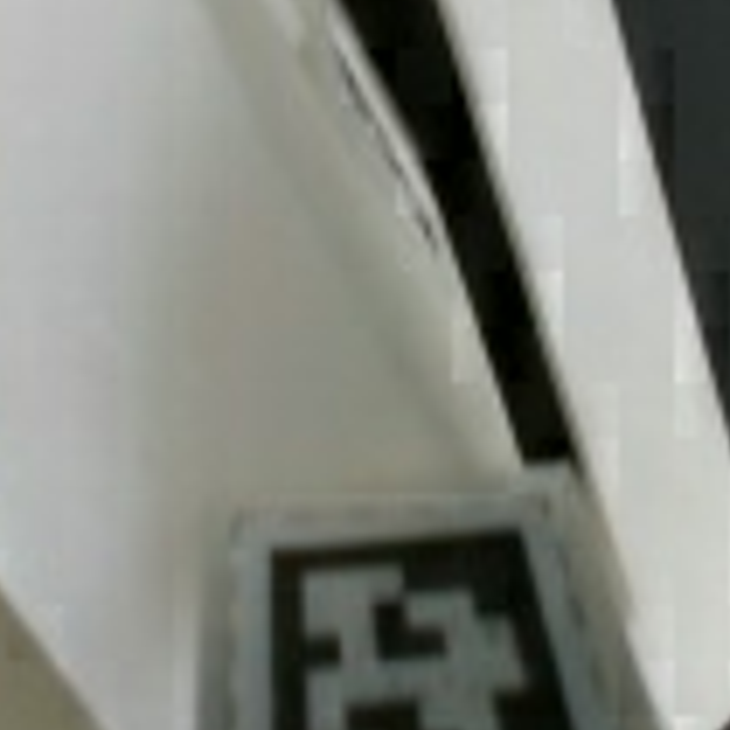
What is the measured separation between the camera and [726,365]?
0.205 metres

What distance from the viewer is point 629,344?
16.8 cm

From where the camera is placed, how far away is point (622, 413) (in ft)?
0.558

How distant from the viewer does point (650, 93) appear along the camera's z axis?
0.191 meters

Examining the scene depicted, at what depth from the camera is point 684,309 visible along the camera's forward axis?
0.168 m

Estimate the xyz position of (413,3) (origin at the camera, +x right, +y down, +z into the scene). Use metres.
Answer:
(0.008, -0.034, 0.182)

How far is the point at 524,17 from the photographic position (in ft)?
0.506

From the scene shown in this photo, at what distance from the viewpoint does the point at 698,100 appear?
0.633 ft

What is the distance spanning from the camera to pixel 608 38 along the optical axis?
15.7 centimetres

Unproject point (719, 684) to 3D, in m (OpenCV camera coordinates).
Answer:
(0.058, 0.030, 0.183)

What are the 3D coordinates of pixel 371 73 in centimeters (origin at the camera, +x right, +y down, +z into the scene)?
(0.1, -2.7, 17.8)

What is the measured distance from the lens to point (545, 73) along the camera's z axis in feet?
0.514
